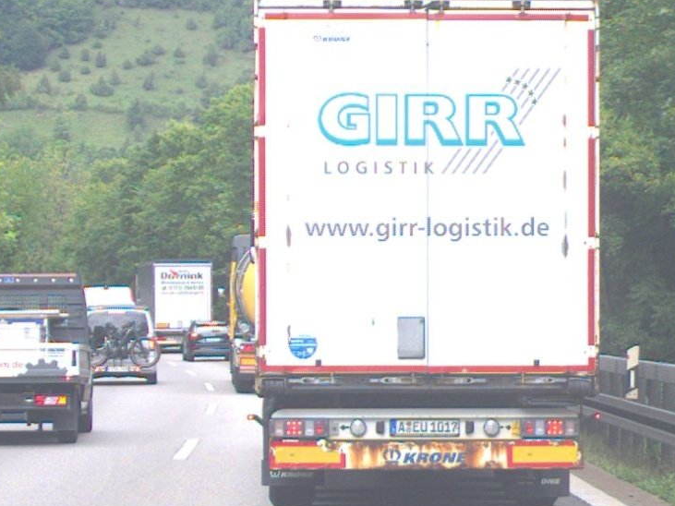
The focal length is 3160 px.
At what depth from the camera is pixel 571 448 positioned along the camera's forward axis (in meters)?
22.8

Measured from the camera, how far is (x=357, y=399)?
2391 centimetres

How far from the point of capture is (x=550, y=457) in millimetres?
22867

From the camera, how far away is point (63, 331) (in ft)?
129

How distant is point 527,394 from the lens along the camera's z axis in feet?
78.2

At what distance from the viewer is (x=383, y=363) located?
74.2 feet

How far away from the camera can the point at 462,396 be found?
2649 cm

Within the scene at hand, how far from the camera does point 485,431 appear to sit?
75.8 feet

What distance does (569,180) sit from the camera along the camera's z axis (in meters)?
22.7
